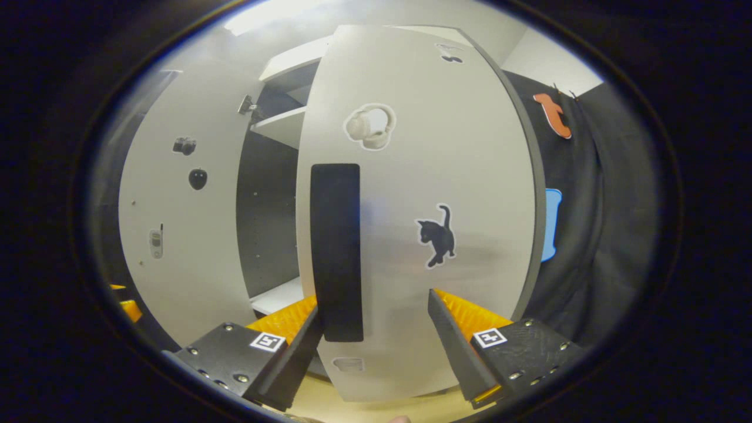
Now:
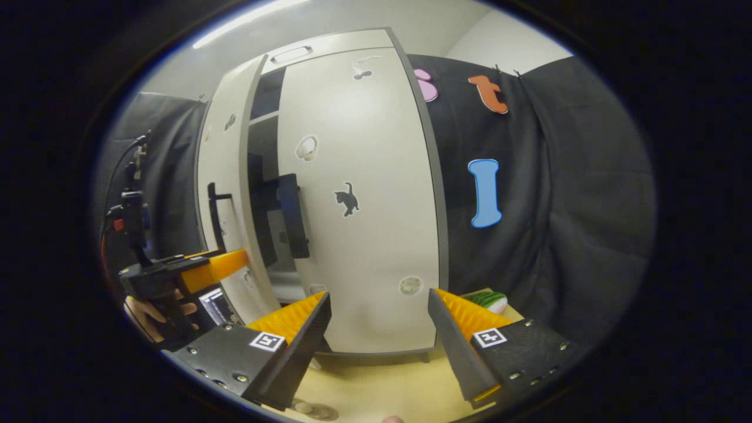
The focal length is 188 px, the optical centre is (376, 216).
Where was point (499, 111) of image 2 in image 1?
[564, 136]
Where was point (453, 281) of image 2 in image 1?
hidden
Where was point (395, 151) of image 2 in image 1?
[506, 167]
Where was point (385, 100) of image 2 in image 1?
[488, 96]
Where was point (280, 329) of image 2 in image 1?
on the gripper
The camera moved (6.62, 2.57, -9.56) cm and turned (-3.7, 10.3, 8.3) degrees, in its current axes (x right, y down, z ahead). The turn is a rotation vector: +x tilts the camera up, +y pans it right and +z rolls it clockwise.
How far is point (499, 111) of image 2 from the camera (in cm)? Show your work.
Match in image 1: (564, 136)
Lens distortion: too large to triangulate
Depth ≈ 55.6 cm
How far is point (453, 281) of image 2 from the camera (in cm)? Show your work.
Match in image 1: hidden, so can't triangulate
Depth ≈ 67.3 cm
